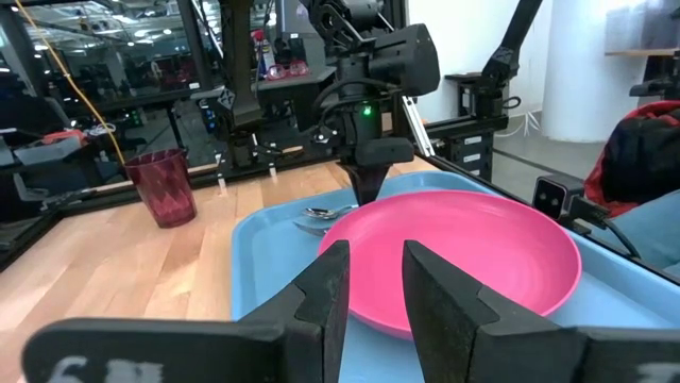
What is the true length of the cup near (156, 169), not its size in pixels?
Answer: About 5.0 inches.
